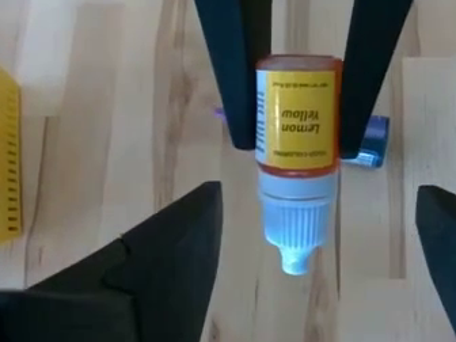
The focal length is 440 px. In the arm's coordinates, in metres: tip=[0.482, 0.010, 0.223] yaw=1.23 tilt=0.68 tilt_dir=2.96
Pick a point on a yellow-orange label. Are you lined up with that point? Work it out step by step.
Yellow-orange label: at (296, 113)
Spot straight below the gripper: (321, 201)
Offset right in the image ≈ -0.003 m
Offset up in the image ≈ 0.013 m
Image right, in the arm's axes = (cos(yaw), sin(yaw)) = (cos(1.23), sin(1.23)) = (0.334, 0.942)
Image up, in the arm's axes = (-sin(yaw), cos(yaw)) = (-0.942, 0.334)
Move = offset right × image right + offset up × image up = -0.003 × (0.334, 0.942) + 0.013 × (-0.942, 0.334) = (-0.013, 0.002) m
Target = tip + move = (0.482, 0.010) + (-0.013, 0.002) = (0.469, 0.012) m
Distance to move = √((-0.013)² + 0.002²) = 0.013 m
Lined up (within 0.02 m)? 0.013 < 0.02, so yes
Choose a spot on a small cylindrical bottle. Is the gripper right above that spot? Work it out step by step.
Small cylindrical bottle: at (296, 78)
Spot straight below the gripper: (321, 201)
Offset right in the image ≈ -0.003 m
Offset up in the image ≈ 0.019 m
Image right, in the arm's axes = (cos(yaw), sin(yaw)) = (cos(1.23), sin(1.23)) = (0.334, 0.942)
Image up, in the arm's axes = (-sin(yaw), cos(yaw)) = (-0.942, 0.334)
Move = offset right × image right + offset up × image up = -0.003 × (0.334, 0.942) + 0.019 × (-0.942, 0.334) = (-0.019, 0.004) m
Target = tip + move = (0.482, 0.010) + (-0.019, 0.004) = (0.463, 0.014) m
Distance to move = √((-0.019)² + 0.004²) = 0.019 m
Lined up (within 0.02 m)? 0.019 < 0.02, so yes
